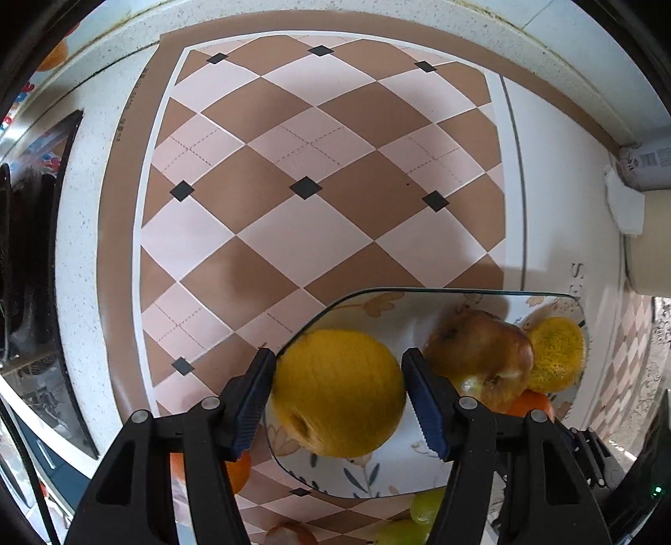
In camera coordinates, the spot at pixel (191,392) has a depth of 15.4 centimeters.
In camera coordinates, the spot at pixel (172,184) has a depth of 13.9 centimeters.
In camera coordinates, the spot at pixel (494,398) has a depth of 9.9 centimeters.
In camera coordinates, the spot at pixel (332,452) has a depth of 8.6 centimeters.
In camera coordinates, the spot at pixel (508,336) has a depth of 10.1 centimeters.
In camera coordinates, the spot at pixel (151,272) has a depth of 14.3 centimeters.
